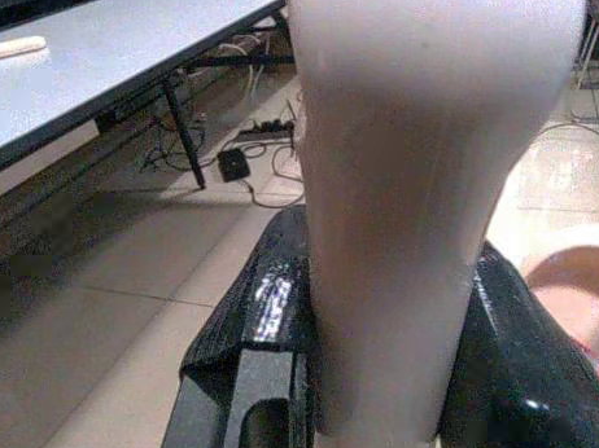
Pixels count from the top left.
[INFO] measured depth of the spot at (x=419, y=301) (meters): 0.059
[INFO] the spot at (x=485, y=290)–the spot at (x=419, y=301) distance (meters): 0.016
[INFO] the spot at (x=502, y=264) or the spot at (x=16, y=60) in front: spot at (x=502, y=264)
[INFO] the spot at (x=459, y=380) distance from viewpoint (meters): 0.071
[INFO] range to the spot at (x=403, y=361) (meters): 0.065
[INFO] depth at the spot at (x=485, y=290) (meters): 0.070
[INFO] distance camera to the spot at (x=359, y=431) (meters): 0.074
